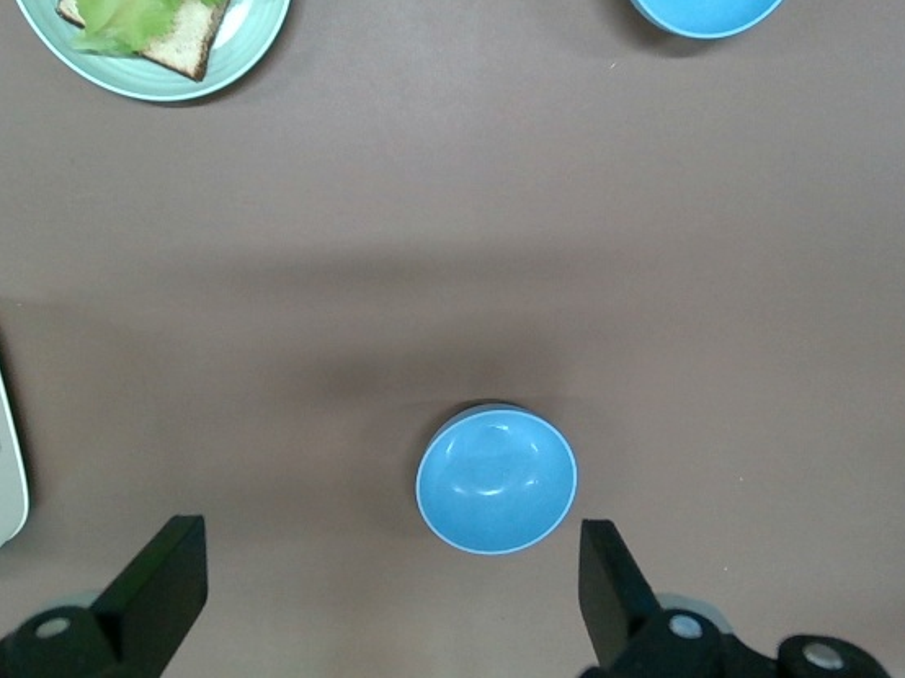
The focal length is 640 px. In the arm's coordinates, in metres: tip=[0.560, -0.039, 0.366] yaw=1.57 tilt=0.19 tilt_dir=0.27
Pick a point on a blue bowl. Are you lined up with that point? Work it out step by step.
Blue bowl: at (499, 469)
Where the gripper would land: (400, 249)
Error right in the image ≈ 0.081 m
Error up in the image ≈ -0.200 m
Image right, in the arm's axes = (cos(yaw), sin(yaw)) = (cos(1.57), sin(1.57)) = (0.001, 1.000)
Image up, in the arm's axes = (-sin(yaw), cos(yaw)) = (-1.000, 0.001)
Move = error right · image right + error up · image up = 0.081 · (0.001, 1.000) + (-0.200) · (-1.000, 0.001) = (0.200, 0.081) m
Goal = tip + move = (0.560, -0.039) + (0.200, 0.081) = (0.760, 0.042) m
Distance to move = √(0.200² + 0.081²) = 0.216 m
Lined up (within 0.02 m)? 0.216 ≥ 0.02, so no
